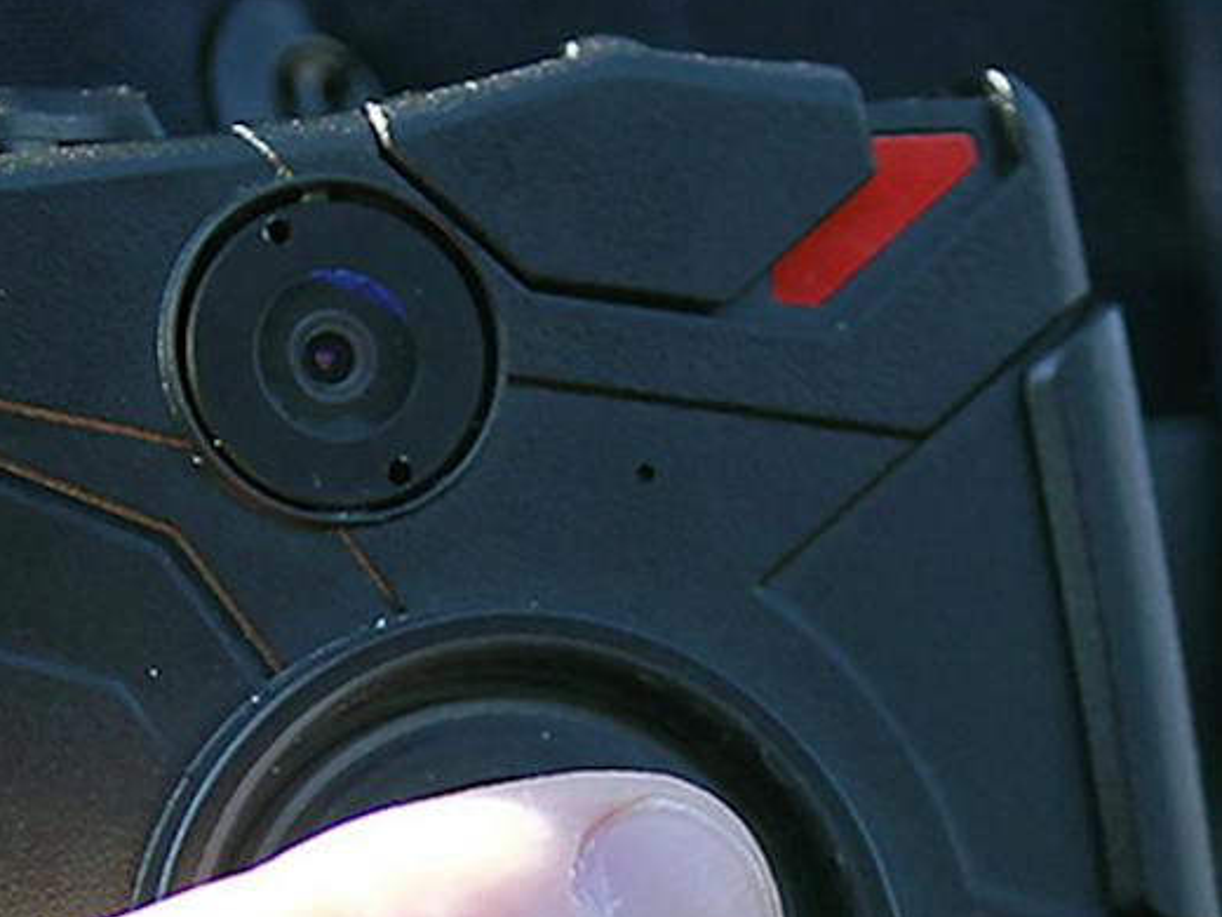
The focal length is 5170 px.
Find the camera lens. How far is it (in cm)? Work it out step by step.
Location: (334, 351)
Endpoints: (266, 208), (405, 499)
Size in the image = sqrt((405 - 266)^2 + (499 - 208)^2) = 322 px
Real size ≈ 1.5 cm
Depth = focal length * real size / size in the image = 5170 * 1.5 / 322 = 24.1 cm
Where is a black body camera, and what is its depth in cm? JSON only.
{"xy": [558, 565], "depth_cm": 25.1}
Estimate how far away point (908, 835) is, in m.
0.252
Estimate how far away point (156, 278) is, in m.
0.246
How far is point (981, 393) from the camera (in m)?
0.252
